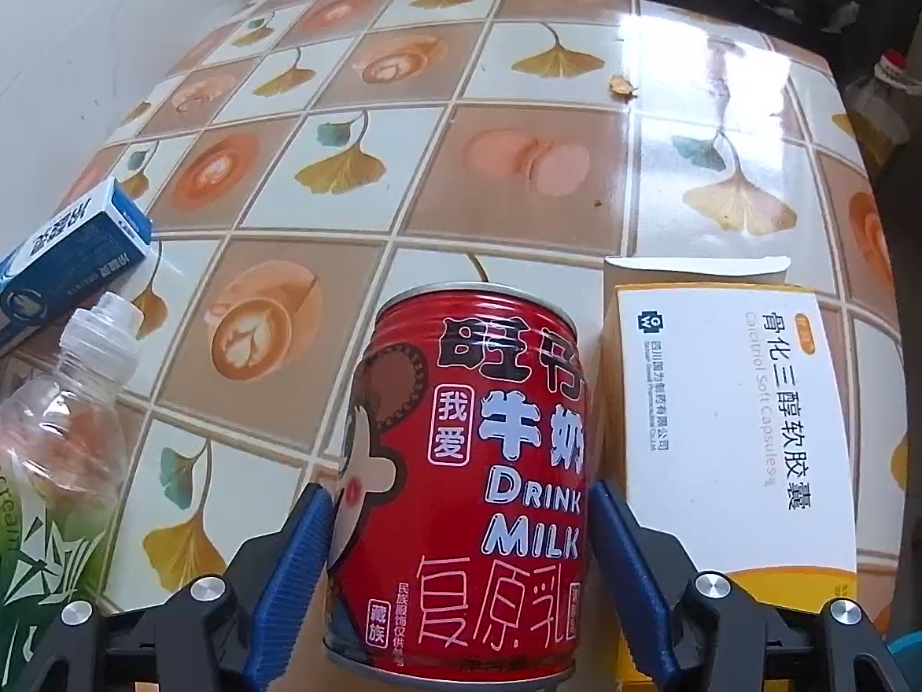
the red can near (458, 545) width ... 5.7 cm
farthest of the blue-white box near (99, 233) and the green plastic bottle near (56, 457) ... the blue-white box
